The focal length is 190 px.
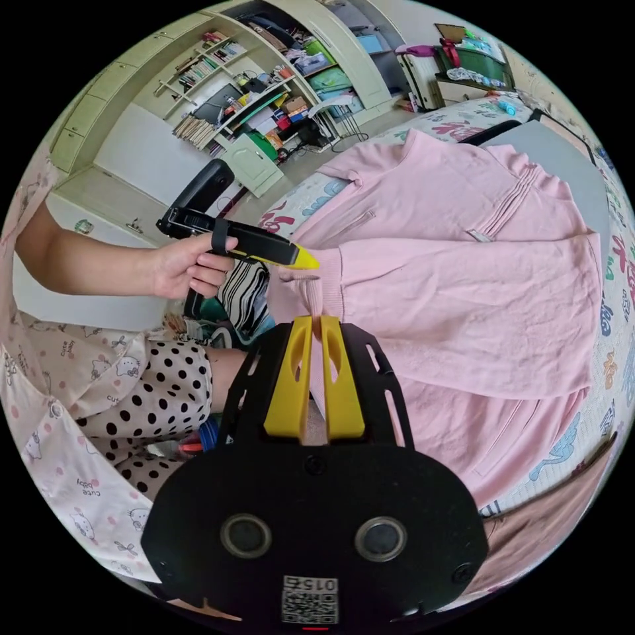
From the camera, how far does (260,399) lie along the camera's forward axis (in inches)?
2.74

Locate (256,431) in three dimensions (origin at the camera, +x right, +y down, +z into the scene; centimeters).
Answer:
(-2.3, 3.9, 5.9)

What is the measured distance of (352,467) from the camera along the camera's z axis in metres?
0.044

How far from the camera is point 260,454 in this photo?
0.047 m

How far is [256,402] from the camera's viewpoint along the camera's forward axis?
0.069 m

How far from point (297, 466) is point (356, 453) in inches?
0.71

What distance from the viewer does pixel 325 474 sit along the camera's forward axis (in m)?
0.043

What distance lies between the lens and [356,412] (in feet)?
0.217

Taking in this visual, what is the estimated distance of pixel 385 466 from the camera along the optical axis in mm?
44

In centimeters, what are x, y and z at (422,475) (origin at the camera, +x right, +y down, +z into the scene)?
(3.1, 4.5, 4.0)

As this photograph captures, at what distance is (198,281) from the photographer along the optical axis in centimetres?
19.1

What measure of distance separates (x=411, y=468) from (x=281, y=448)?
40 millimetres

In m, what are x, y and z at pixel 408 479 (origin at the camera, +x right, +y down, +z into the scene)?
(0.026, 0.045, 0.039)

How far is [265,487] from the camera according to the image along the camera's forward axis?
3.8 centimetres
